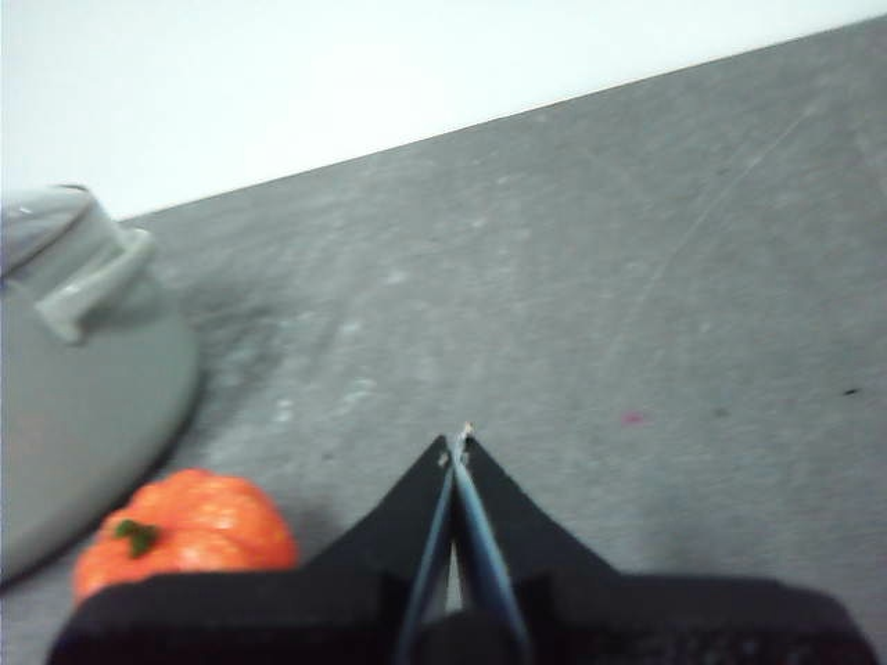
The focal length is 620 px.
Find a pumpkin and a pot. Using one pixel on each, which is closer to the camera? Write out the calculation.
Pumpkin: pixel (185, 538), depth ≈ 23.7 cm
Pot: pixel (76, 376), depth ≈ 30.5 cm
Depths: 23.7 < 30.5
Closer to the camera: pumpkin
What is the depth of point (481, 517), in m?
0.093
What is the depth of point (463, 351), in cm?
37.1
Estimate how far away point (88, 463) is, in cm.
31.0
